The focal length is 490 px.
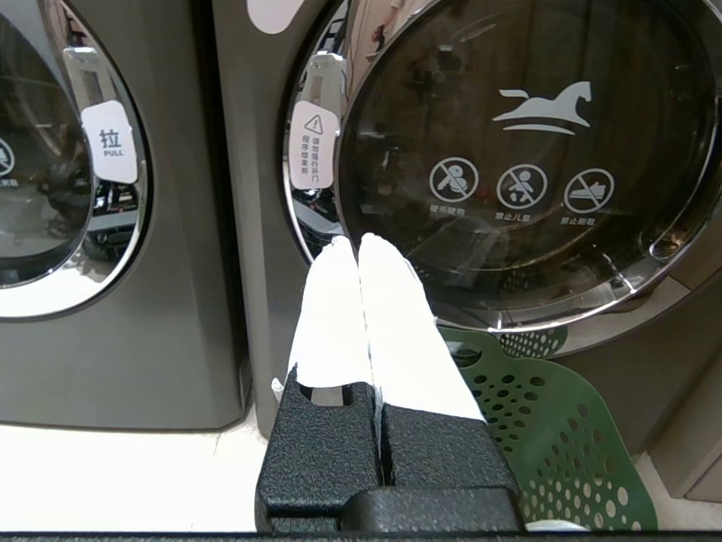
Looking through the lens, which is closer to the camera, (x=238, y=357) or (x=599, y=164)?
(x=599, y=164)

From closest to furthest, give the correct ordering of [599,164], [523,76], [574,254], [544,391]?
[523,76] < [599,164] < [574,254] < [544,391]

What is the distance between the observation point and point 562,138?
53.1cm

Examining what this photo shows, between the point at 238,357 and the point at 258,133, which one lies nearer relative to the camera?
the point at 258,133

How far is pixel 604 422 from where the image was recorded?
639 millimetres

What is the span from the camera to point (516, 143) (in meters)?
0.53

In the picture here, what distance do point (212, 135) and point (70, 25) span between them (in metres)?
0.18

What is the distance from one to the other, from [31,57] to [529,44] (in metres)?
0.52

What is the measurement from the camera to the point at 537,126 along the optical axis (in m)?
0.52

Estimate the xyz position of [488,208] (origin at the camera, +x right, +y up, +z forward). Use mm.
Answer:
(144, 71, 575)

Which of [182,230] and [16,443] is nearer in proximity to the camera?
[182,230]

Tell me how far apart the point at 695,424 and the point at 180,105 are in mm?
891

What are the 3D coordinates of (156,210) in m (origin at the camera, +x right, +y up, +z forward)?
(-0.264, 0.079, 0.610)

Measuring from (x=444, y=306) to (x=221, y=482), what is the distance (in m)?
0.51

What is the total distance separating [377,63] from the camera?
0.48 metres

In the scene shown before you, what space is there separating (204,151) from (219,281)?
0.20 metres

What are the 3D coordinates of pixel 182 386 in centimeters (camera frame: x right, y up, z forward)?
(-30.5, -19.6, 80.9)

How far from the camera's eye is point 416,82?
496mm

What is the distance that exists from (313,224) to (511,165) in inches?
9.10

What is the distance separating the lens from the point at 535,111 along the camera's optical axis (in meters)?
0.52

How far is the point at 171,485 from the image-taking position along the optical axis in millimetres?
813

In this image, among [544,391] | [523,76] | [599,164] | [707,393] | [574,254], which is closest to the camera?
[523,76]

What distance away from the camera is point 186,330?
736 mm
